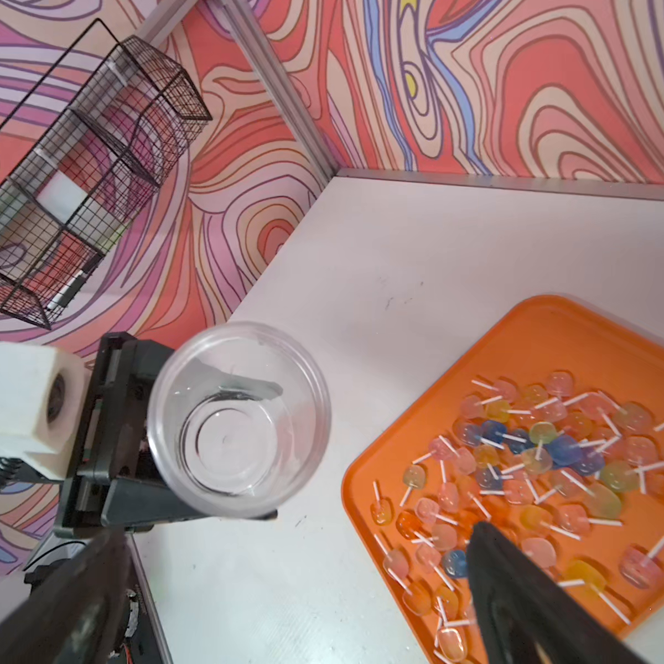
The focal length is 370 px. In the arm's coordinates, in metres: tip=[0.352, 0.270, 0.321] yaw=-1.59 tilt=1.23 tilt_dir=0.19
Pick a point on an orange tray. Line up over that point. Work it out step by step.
Orange tray: pixel (626, 367)
Where the gripper would land: (500, 634)
Gap right in the picture: about 0.163 m
Gap up in the picture: about 0.172 m
Picture right, in the arm's axes = (cos(yaw), sin(yaw)) = (cos(-1.59), sin(-1.59)) = (-0.019, -1.000)
Picture up, in the arm's axes = (-sin(yaw), cos(yaw)) = (1.000, -0.019)
Move = gap right * picture right + gap up * picture up = 0.163 * (-0.019, -1.000) + 0.172 * (1.000, -0.019) = (0.169, -0.166) m
New position = tip + move = (0.352, 0.270) + (0.169, -0.166) = (0.521, 0.104) m
Length of the move = sqrt(0.169^2 + (-0.166)^2) = 0.237 m
Already lined up (within 0.02 m)? 0.237 >= 0.02, so no
